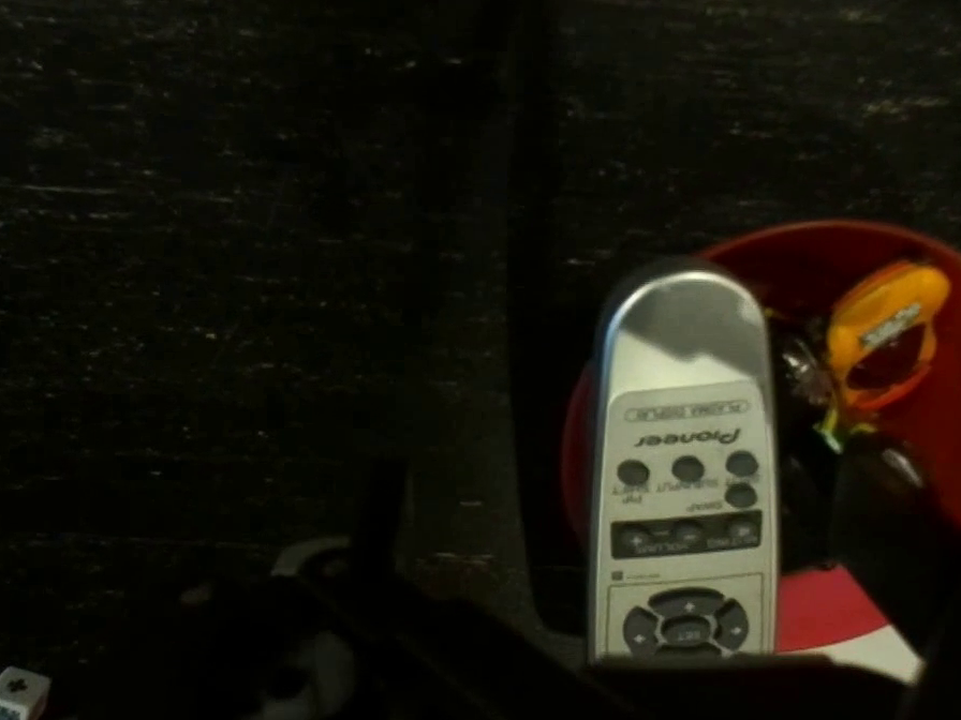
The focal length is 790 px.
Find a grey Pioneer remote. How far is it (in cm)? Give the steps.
Location: (684, 451)
Edges: (593, 458), (777, 462)
Apparent size = sqrt((777 - 593)**2 + (462 - 458)**2) = 184 px
True size ~ 4.1 cm
Distance = focal length * true size / apparent size = 790 * 4.1 / 184 = 17.6 cm
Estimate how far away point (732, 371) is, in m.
0.169
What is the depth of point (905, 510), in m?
0.134
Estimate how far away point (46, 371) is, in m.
0.245
